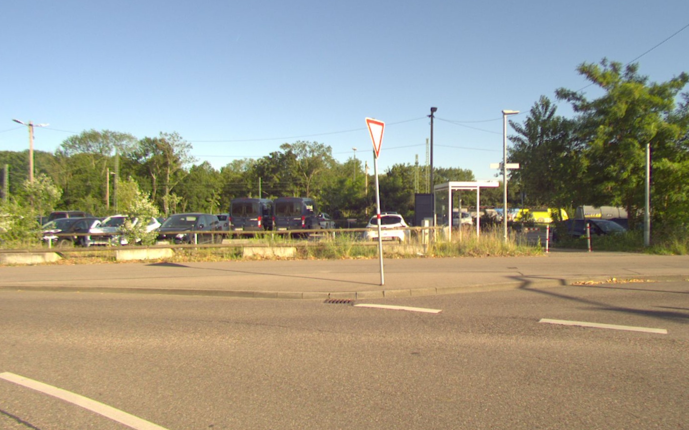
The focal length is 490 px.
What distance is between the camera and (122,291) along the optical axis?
10625 mm

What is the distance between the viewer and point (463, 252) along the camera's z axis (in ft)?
47.3

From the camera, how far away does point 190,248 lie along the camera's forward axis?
16230 mm

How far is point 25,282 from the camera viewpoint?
40.3 feet

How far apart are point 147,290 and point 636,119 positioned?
16.9 meters

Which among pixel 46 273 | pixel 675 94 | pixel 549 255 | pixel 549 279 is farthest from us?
pixel 675 94

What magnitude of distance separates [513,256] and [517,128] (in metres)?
7.96

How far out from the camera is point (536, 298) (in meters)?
8.51

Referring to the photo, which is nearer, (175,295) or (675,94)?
(175,295)

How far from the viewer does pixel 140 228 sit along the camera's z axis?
18193 millimetres

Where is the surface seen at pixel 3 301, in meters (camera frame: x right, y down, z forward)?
(-6.78, 1.66, 10.22)

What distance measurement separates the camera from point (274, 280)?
11154 mm

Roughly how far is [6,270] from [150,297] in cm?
840

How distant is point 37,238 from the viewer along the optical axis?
63.6ft

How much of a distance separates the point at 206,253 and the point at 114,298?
6.68m

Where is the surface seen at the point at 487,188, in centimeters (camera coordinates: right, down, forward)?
(564, -100, 1904)

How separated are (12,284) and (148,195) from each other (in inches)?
312

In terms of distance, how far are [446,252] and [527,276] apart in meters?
4.64

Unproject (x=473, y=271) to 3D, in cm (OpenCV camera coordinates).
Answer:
(306, 129, 1148)

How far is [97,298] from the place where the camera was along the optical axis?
33.7ft

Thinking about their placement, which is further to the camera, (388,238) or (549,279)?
(388,238)

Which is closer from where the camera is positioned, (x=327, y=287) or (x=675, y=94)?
(x=327, y=287)

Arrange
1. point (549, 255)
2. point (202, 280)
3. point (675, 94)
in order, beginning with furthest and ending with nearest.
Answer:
point (675, 94) > point (549, 255) > point (202, 280)
